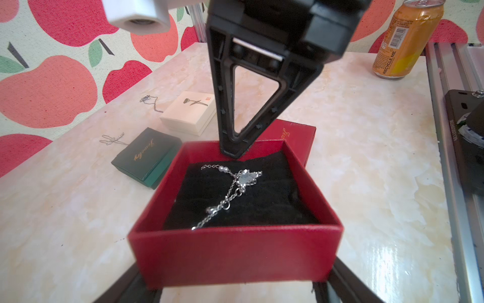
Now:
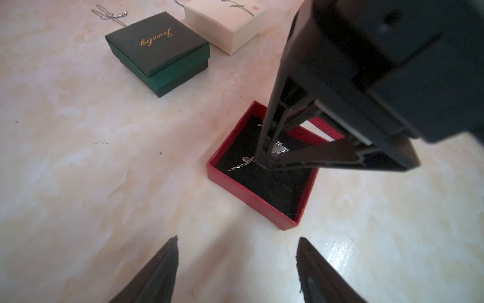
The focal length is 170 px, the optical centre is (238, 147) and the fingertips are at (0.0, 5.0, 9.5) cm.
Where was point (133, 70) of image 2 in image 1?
[133, 178]
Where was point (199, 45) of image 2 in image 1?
[173, 144]
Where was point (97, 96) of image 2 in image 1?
[112, 204]
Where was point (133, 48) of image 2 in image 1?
[130, 163]
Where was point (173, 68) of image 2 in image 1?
[159, 166]
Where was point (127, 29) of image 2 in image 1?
[124, 150]
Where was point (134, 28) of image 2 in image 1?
[129, 148]
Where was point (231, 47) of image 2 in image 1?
[197, 132]
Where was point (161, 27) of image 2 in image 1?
[146, 140]
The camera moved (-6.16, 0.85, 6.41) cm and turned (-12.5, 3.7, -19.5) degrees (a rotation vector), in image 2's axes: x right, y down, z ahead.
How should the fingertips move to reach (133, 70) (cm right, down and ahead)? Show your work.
Same point in image 1: (133, 178)
Lens distortion: small, but non-square pixels can throw off triangulation
Estimated depth ≈ 19.2 cm
Right of the camera ≈ -11.9 cm
Down from the camera ≈ -8.2 cm
From the fingertips = (right, down, depth) - fingertips = (-11.9, -8.2, 19.2) - (0.0, 5.0, 9.5) = (-11.9, -13.2, 9.7) cm
Is that point where the fingertips would close? no
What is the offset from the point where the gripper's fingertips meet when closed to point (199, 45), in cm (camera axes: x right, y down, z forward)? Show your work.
Same point in image 1: (173, 144)
Lens distortion: small, but non-square pixels can throw off triangulation
Estimated depth ≈ 19.8 cm
Right of the camera ≈ -4.6 cm
Down from the camera ≈ -11.1 cm
From the fingertips = (right, down, depth) - fingertips = (-4.6, -11.1, 19.8) - (0.0, 5.0, 9.5) = (-4.6, -16.1, 10.3) cm
Is that point where the fingertips would close? no
